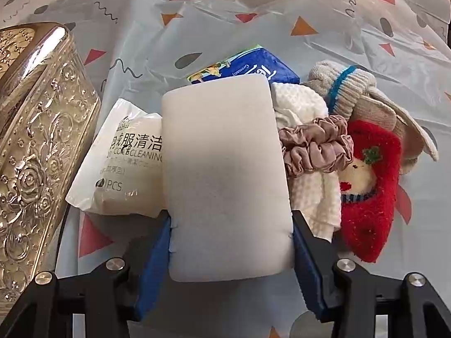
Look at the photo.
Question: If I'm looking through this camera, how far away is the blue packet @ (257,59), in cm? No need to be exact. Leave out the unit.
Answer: 20

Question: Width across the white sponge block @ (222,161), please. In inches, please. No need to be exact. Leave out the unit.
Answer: 2

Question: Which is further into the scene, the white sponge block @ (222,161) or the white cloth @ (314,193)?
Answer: white cloth

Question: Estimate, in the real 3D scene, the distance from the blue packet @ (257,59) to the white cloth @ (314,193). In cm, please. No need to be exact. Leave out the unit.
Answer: 12

